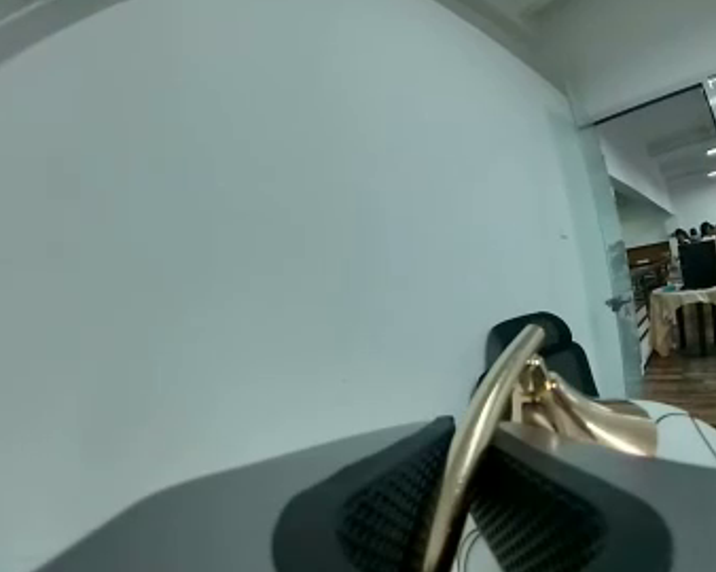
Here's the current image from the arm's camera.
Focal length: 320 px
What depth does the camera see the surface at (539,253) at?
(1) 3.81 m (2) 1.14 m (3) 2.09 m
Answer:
2
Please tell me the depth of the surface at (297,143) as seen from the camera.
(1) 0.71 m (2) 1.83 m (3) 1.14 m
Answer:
1
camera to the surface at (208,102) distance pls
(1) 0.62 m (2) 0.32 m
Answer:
1
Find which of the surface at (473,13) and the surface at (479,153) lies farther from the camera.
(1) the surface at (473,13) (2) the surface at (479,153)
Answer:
1
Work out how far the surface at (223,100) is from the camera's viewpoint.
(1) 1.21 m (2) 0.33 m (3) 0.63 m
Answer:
3
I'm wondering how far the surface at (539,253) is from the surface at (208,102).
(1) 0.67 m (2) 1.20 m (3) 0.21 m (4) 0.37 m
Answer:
2
